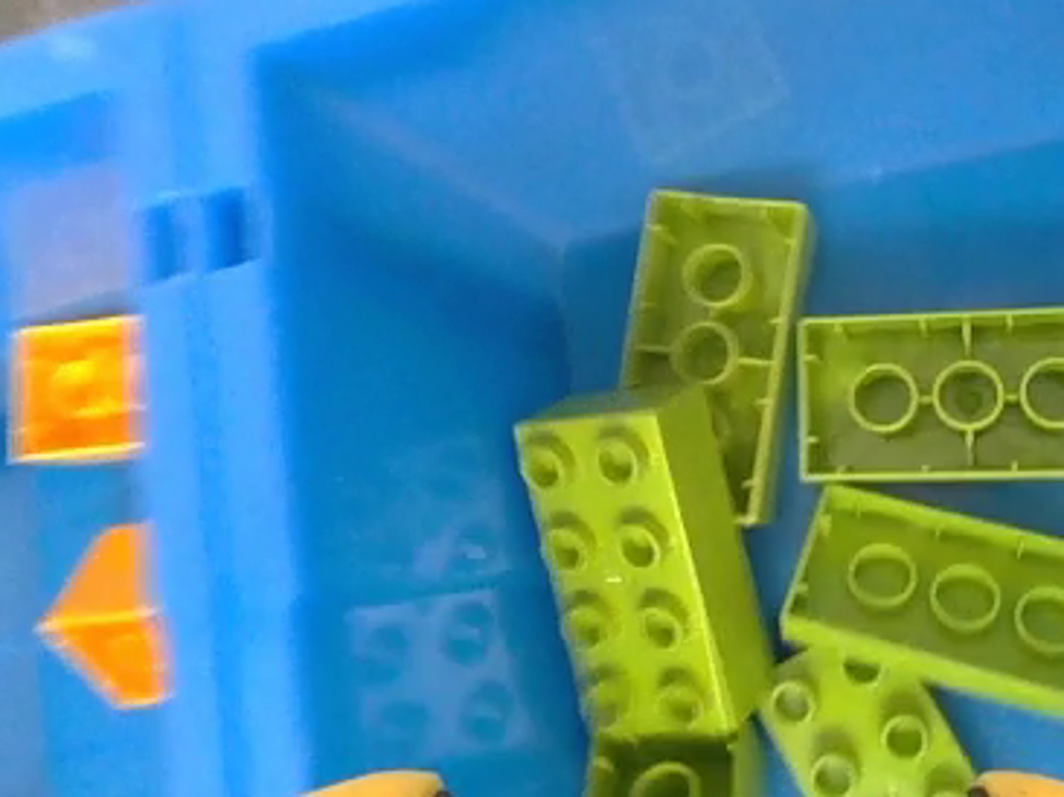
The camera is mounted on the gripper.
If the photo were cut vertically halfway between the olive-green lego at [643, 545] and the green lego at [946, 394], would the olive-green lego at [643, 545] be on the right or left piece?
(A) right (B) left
(B)
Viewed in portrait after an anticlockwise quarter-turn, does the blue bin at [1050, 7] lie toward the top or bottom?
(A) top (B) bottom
(A)
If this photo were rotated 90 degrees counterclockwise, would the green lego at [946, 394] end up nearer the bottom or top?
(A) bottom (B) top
(B)
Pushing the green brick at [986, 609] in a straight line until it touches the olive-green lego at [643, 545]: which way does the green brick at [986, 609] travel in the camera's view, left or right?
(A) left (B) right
(A)
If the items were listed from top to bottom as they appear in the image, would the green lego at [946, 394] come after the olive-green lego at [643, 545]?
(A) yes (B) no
(B)
